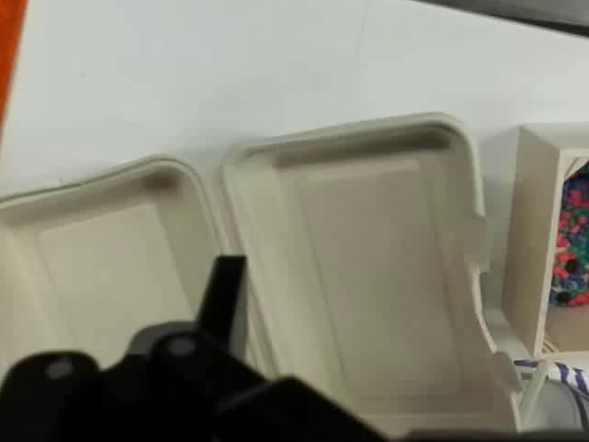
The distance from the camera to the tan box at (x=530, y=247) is 16.1 inches.
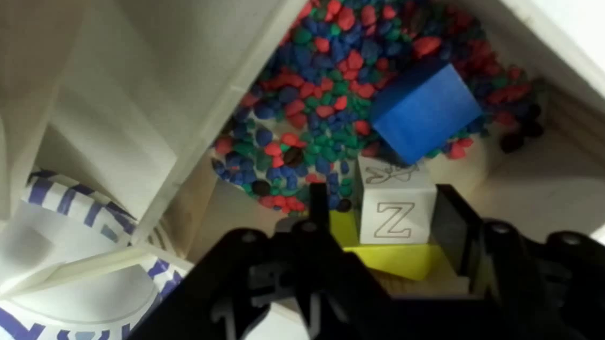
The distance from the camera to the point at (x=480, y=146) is 7.0 inches.
